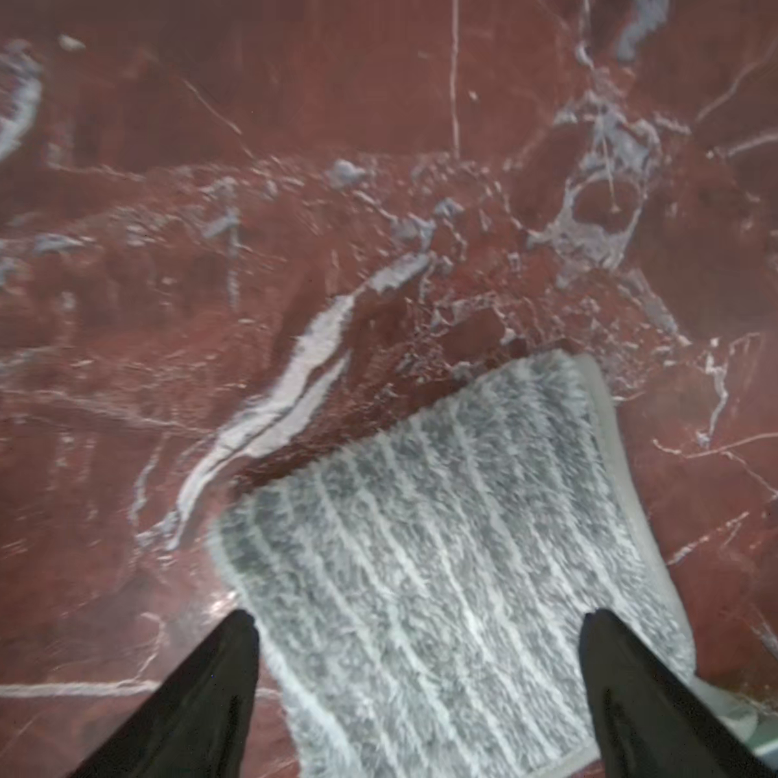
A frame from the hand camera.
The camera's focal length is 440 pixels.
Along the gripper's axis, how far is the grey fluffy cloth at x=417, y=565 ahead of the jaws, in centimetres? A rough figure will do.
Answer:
4cm.
